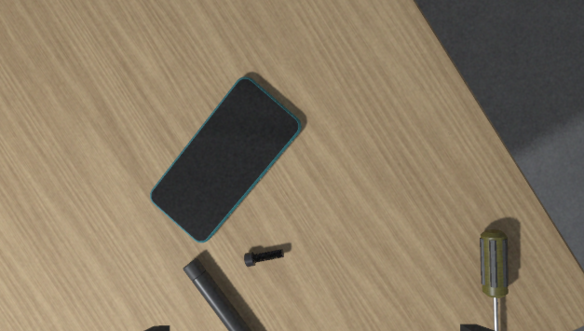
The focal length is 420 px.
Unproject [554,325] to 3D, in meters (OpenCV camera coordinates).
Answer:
(0.214, 0.131, 0.343)

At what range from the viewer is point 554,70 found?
1.094 metres

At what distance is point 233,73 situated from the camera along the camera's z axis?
0.358m

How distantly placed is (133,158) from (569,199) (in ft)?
3.741

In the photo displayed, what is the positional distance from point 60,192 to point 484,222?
38.0cm

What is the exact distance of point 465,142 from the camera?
13.42 inches

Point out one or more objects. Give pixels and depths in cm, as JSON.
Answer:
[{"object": "phone", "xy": [224, 159], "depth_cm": 35.5}, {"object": "bolt", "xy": [262, 256], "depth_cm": 35.6}, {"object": "marker", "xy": [232, 320], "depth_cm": 35.8}, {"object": "screwdriver", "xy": [494, 268], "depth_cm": 32.6}]

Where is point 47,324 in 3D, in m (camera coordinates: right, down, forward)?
(-0.244, 0.159, 0.396)

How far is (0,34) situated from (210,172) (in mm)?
237

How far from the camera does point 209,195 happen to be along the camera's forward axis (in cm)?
35.9

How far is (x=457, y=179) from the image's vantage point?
34.3 centimetres

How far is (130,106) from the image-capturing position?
0.370 metres

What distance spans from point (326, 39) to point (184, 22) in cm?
12.2

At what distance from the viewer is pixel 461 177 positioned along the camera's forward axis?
0.343 metres

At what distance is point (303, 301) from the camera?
1.198 ft
